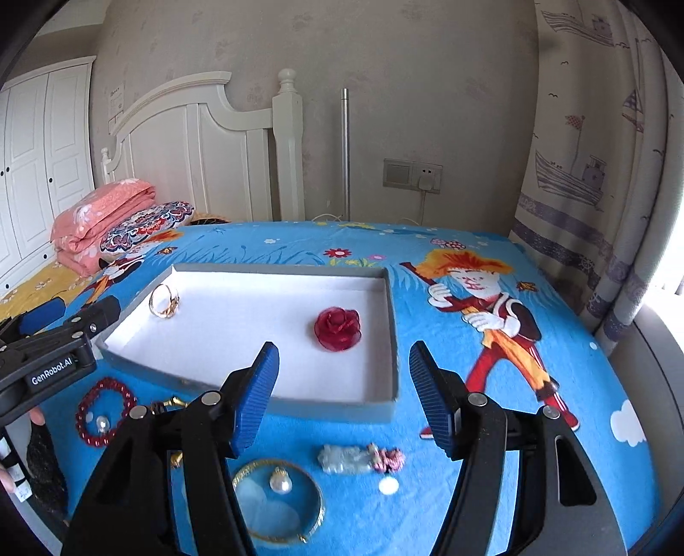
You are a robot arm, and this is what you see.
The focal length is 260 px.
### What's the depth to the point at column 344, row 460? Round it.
Approximately 14 centimeters

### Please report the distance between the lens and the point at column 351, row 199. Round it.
Approximately 83 centimeters

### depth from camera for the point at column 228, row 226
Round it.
Approximately 50 centimeters

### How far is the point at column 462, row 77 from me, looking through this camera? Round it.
Approximately 53 centimeters

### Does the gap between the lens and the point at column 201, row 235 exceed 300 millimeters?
Yep

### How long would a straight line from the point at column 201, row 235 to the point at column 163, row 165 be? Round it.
Approximately 86 centimeters

